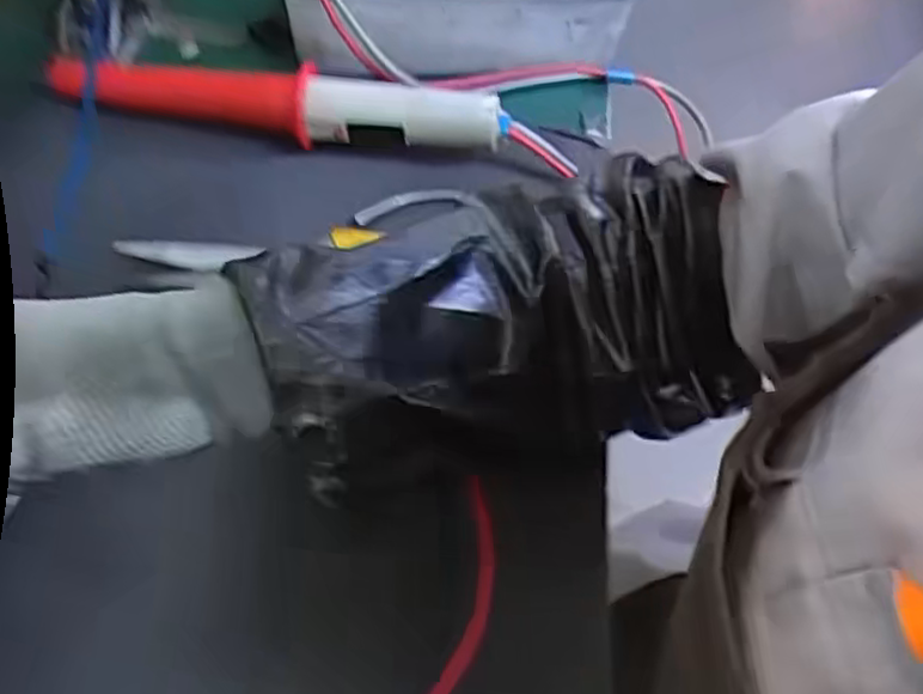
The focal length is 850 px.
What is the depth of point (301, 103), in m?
0.46
